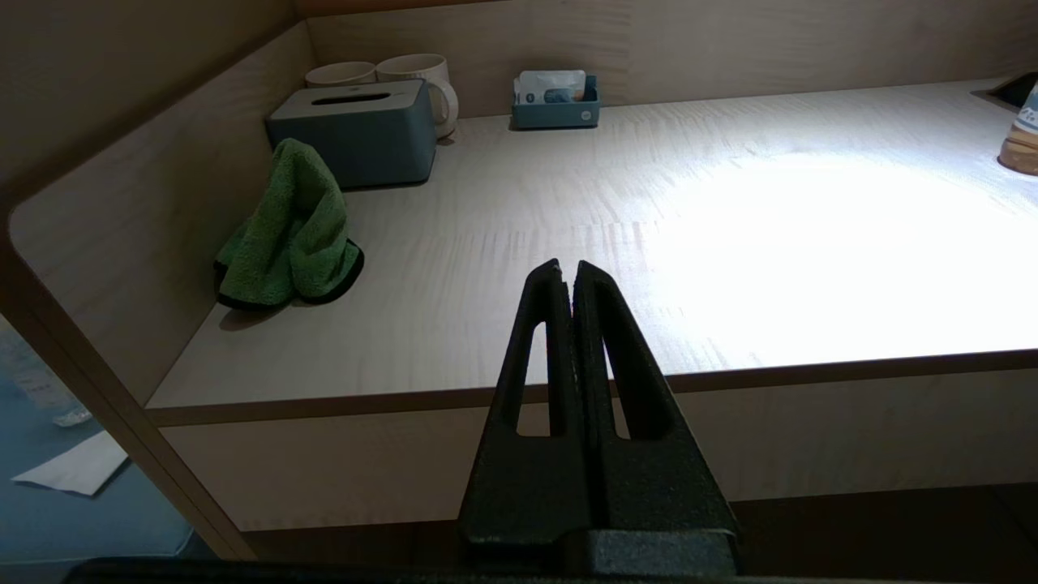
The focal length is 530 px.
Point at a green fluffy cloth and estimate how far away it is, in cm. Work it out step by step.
Pixel: (289, 256)
Opposite edges: (263, 309), (334, 179)
Size in pixels = sqrt((334 - 263)^2 + (309 - 179)^2) = 148 px
True size ≈ 12.4 cm
Distance from the camera = focal length * true size / size in pixels = 530 * 12.4 / 148 = 44.4 cm
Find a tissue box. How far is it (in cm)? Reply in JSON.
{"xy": [535, 116], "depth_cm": 69.7}
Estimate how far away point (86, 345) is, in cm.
32.3
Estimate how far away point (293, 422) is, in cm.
37.2
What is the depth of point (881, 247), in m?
0.448
